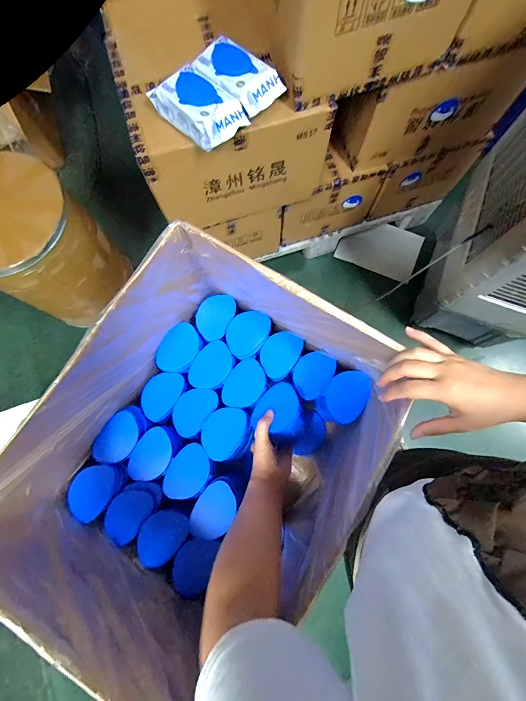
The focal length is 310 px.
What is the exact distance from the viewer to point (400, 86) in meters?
0.743

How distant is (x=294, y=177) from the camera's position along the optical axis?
0.948m

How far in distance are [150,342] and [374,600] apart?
1.596 feet

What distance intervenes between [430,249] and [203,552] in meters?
1.540

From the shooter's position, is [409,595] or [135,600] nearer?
[409,595]

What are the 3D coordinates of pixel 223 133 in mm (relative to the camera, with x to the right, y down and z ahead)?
(-84, -463, 654)

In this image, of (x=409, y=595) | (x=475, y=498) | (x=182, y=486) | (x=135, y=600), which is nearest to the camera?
(x=409, y=595)

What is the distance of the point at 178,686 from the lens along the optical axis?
357mm

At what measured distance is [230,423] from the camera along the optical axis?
57.4 centimetres

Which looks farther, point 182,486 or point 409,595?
point 182,486

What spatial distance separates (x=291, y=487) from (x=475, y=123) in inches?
49.00

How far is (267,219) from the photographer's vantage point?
112.5 cm

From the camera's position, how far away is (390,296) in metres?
1.382

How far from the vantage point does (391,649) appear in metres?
0.170

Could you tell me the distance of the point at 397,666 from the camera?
0.161m

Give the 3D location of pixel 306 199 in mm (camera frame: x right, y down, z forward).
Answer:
(149, -523, 1063)

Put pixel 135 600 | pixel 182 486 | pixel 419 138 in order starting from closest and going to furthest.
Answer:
pixel 135 600, pixel 182 486, pixel 419 138

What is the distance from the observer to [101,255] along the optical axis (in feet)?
3.821

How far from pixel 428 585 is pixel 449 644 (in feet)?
0.107

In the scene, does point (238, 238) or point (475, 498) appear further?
point (238, 238)

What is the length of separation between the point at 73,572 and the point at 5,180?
3.426ft

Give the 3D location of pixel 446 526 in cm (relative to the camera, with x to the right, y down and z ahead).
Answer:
(12.6, 12.1, 21.1)

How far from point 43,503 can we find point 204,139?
73.3cm
